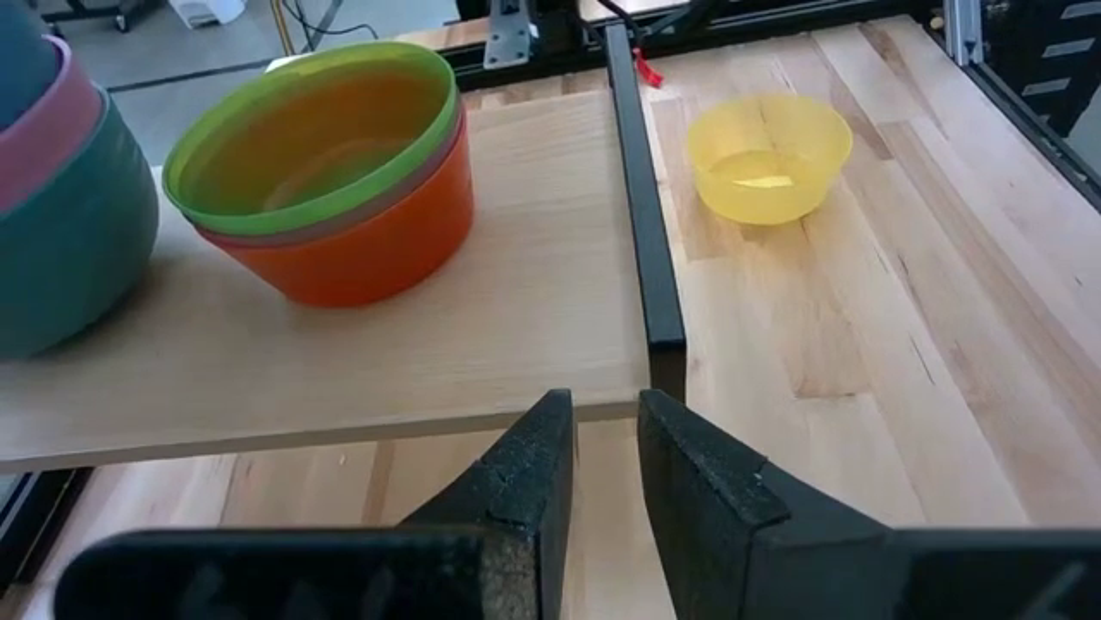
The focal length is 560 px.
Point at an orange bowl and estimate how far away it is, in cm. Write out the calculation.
Position in the image: (356, 266)
Edges: (266, 280), (472, 187)
Span in pixels = √((472 - 266)² + (280 - 187)²) = 226 px
True span ≈ 8.9 cm
Distance from the camera = focal length × true span / span in pixels = 560 × 8.9 / 226 = 22.1 cm
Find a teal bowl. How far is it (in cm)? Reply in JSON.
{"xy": [78, 233], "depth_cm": 21.5}
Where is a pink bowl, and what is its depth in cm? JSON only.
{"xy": [47, 135], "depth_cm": 19.7}
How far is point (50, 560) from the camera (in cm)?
34.8
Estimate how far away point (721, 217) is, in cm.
43.3
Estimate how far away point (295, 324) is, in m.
0.231
